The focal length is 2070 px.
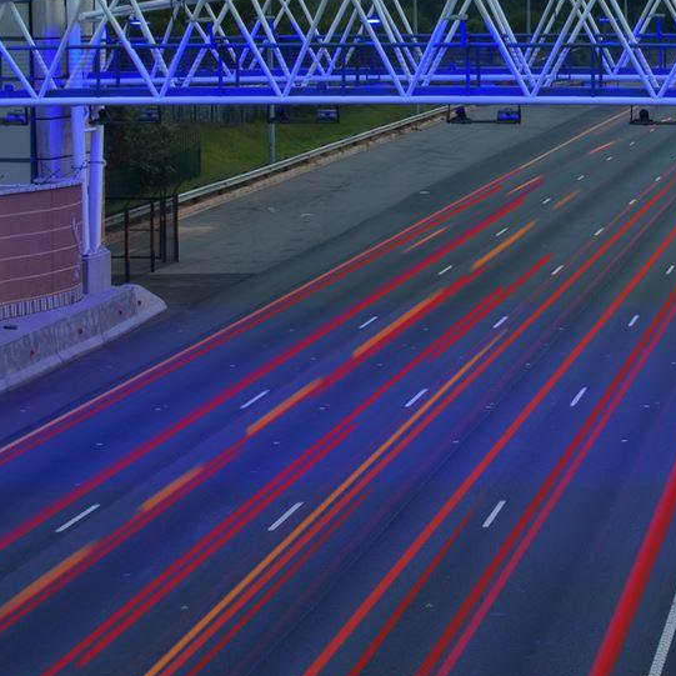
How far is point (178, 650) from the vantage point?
2667cm

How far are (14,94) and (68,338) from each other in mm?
5917

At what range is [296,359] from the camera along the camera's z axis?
157 feet

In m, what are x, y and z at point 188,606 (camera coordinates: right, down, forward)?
(-2.04, 3.66, 28.52)

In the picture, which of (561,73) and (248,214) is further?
(248,214)

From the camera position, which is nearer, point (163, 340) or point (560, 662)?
point (560, 662)

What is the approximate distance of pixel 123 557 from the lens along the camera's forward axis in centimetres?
3114

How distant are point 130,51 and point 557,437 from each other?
47.6ft

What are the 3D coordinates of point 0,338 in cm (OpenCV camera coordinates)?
(-782, 0, 4877)

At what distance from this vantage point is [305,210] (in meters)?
75.6

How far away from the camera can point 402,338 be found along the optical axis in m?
50.3

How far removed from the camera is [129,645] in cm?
2695

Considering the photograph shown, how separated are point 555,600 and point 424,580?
2.08 metres

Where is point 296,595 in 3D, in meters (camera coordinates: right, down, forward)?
(-0.57, 3.58, 28.99)

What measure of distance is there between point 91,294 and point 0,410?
12739 millimetres

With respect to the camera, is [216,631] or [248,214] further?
[248,214]

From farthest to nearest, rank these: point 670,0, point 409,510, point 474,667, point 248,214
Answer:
point 248,214 → point 670,0 → point 409,510 → point 474,667

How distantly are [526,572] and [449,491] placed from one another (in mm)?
5030

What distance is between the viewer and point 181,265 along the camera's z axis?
209 ft

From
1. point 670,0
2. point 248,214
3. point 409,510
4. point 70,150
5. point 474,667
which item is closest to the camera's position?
point 474,667

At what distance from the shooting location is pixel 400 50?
46924 millimetres

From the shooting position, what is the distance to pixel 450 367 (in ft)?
151

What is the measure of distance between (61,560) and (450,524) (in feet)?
19.9
